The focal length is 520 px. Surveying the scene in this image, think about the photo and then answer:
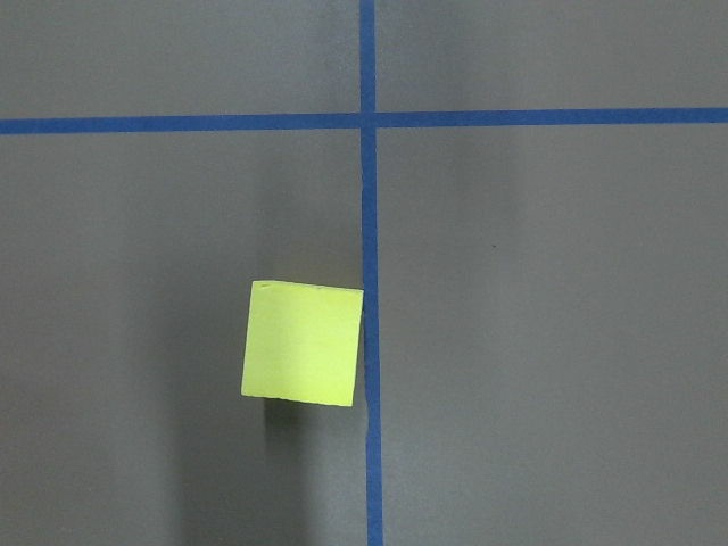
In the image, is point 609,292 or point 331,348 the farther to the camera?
point 609,292

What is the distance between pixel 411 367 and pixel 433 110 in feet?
0.556

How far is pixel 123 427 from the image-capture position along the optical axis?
1.134ft

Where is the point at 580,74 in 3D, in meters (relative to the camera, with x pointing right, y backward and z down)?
(0.142, -0.344, -0.129)

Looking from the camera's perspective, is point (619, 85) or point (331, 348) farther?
point (619, 85)

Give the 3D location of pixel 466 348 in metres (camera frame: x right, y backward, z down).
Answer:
(0.067, -0.344, 0.051)

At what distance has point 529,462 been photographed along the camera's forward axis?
0.342 meters

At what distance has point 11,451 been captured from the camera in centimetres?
34.6

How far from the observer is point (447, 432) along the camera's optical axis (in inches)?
13.51

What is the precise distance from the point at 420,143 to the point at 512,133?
61 millimetres

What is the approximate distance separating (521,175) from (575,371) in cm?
13.3

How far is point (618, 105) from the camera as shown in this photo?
1.129 ft

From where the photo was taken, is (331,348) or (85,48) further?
(85,48)

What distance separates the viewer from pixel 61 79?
13.70 inches

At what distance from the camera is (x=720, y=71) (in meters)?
0.343

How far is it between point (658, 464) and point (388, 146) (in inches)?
10.74

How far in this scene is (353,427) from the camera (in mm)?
344

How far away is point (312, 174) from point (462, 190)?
0.099 metres

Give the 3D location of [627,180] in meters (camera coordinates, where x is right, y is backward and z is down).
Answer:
(0.172, -0.343, -0.060)

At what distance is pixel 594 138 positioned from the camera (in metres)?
0.344

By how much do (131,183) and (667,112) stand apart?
356 millimetres
